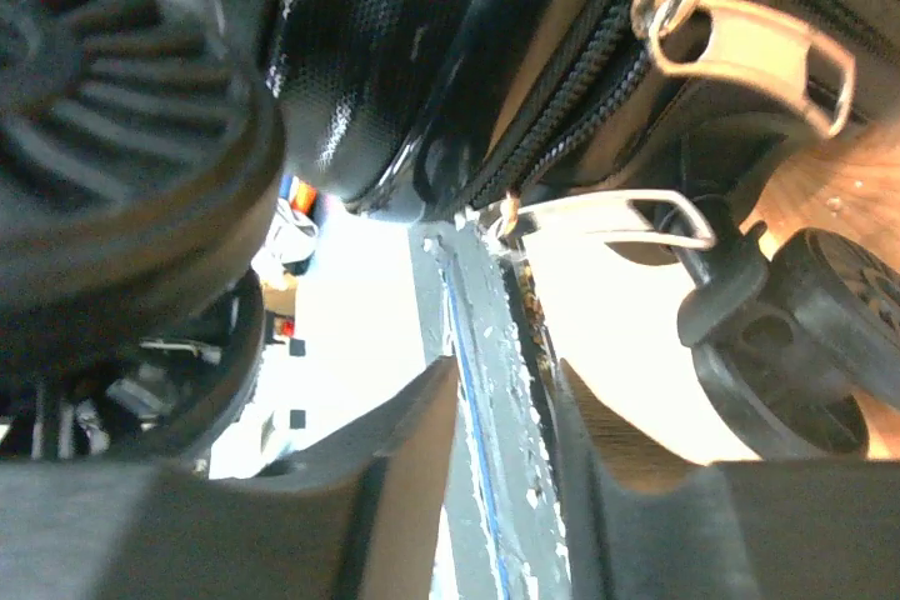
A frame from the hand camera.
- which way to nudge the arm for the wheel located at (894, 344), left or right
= right
